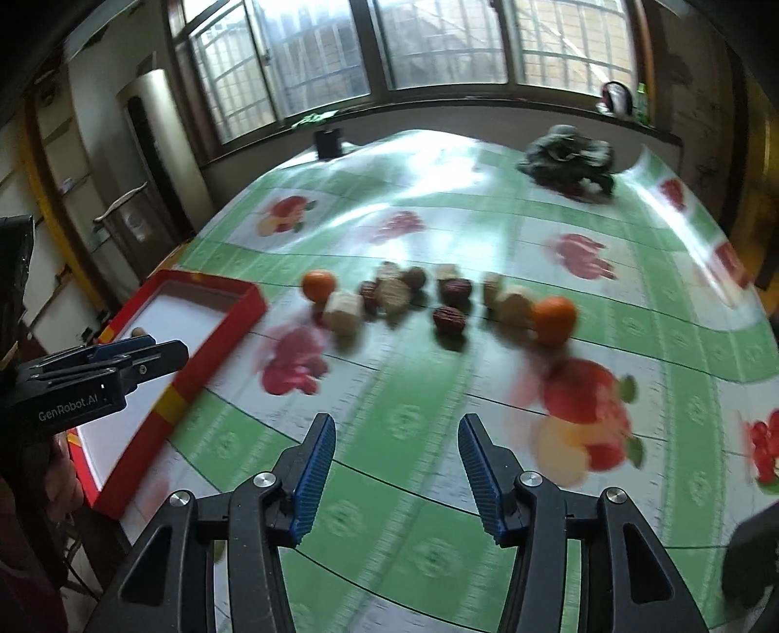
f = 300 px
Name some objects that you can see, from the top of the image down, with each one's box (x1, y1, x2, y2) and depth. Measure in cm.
1. dark green figurine: [517, 125, 614, 196], 35.1 cm
2. orange fruit: [300, 270, 337, 303], 25.1 cm
3. dried red date: [441, 278, 472, 307], 22.5 cm
4. dried red date: [358, 281, 377, 315], 24.6 cm
5. orange fruit: [531, 297, 577, 347], 17.4 cm
6. dried red date: [432, 306, 466, 336], 20.6 cm

